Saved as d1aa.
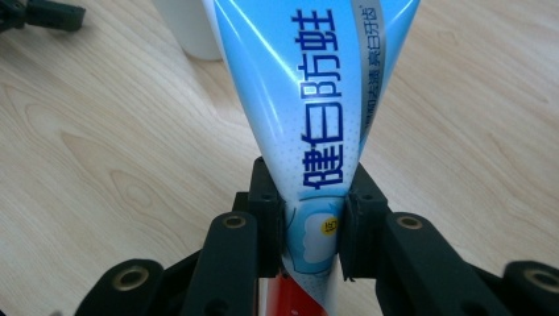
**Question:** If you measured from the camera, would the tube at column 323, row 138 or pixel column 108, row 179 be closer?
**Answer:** the tube at column 323, row 138

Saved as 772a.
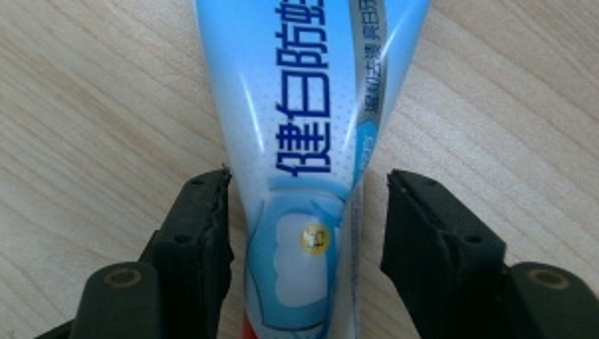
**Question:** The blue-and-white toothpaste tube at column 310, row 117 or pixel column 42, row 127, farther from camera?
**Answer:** pixel column 42, row 127

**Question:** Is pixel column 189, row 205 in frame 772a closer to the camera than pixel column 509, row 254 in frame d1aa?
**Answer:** yes

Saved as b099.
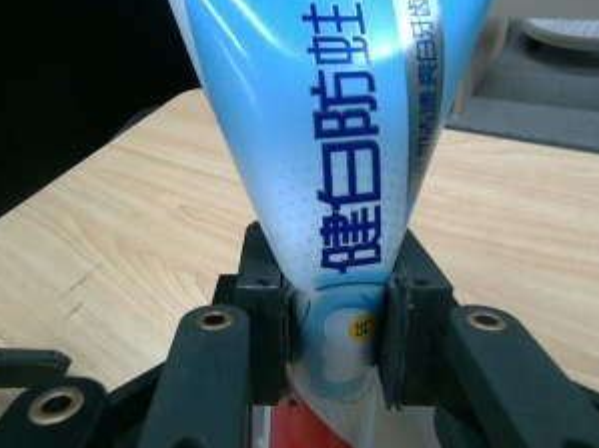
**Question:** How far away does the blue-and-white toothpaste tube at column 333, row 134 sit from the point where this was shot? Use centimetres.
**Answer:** 6.7 cm

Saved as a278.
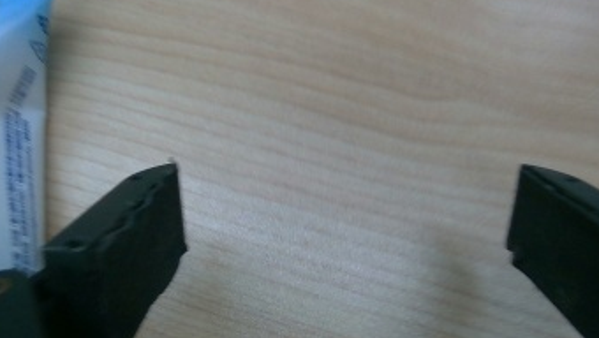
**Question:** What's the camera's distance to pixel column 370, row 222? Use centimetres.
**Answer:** 12.2 cm

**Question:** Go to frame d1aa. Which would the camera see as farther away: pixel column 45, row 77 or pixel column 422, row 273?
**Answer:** pixel column 45, row 77

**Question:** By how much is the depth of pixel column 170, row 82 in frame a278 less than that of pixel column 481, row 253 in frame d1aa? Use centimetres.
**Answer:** 8.5 cm

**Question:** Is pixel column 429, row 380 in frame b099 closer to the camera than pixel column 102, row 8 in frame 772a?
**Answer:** yes

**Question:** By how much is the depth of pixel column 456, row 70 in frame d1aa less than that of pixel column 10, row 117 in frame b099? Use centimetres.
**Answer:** 88.1 cm

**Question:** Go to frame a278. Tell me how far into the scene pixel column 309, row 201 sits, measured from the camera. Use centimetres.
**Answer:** 12.5 cm

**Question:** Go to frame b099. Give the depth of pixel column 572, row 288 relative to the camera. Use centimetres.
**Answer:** 25.7 cm

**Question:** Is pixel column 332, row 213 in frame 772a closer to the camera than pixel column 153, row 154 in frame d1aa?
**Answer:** yes

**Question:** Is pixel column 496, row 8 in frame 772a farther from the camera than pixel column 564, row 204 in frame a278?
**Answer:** yes

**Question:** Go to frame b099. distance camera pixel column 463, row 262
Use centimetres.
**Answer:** 28.3 cm

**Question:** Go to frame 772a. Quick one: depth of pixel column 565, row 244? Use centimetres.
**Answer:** 12.6 cm

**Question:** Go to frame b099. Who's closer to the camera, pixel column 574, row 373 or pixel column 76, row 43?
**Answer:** pixel column 574, row 373

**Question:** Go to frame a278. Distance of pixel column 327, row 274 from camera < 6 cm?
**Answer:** no

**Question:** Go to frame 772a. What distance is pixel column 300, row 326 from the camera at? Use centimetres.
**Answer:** 7.0 cm

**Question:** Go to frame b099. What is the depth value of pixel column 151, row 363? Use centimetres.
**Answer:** 26.1 cm

